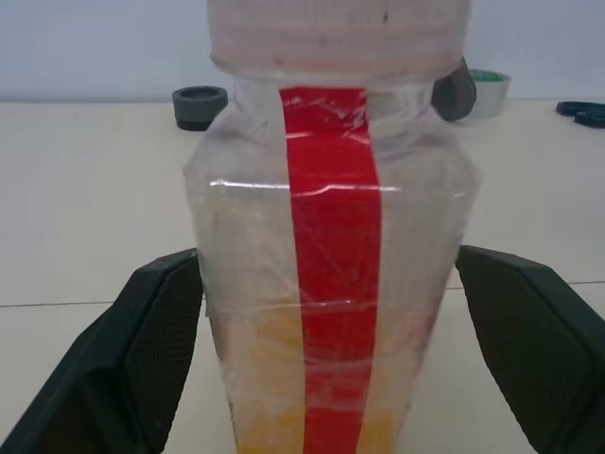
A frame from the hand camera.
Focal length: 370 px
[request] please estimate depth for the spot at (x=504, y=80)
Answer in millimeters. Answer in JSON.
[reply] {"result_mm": 486}
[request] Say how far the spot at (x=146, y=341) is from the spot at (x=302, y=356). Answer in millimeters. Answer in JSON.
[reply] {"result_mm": 30}
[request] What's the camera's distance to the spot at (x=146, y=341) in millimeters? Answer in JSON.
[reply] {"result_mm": 64}
